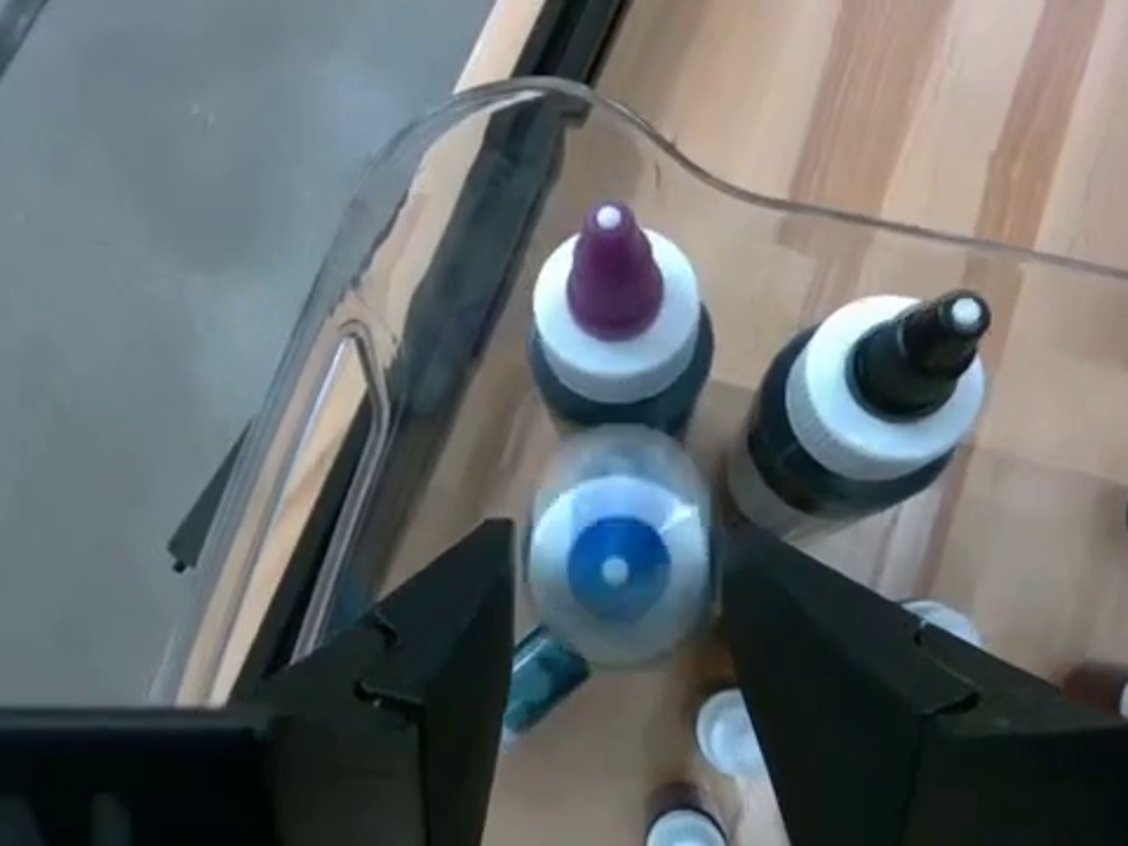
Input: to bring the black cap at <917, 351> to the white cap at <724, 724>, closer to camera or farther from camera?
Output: Farther
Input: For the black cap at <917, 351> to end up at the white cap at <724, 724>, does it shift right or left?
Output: Left
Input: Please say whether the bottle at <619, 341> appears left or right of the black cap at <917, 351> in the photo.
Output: Left
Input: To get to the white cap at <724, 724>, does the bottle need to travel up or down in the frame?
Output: Down
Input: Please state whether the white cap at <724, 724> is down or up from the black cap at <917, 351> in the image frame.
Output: Down
